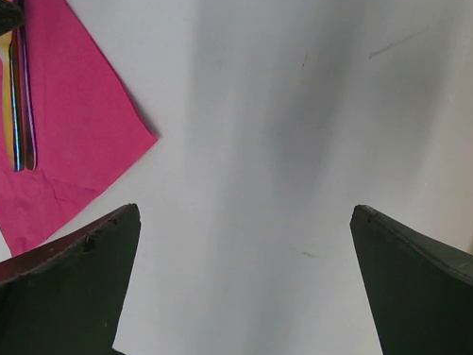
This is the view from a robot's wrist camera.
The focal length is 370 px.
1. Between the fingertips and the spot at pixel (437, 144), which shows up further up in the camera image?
In the camera image, the spot at pixel (437, 144) appears further up.
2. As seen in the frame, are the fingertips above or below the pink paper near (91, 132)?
The fingertips appear below the pink paper near (91, 132) in the frame.
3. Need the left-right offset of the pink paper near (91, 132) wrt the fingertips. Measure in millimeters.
For the pink paper near (91, 132): 121 millimeters to the left.
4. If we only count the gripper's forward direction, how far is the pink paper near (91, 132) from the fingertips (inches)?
4.8 inches from the fingertips.
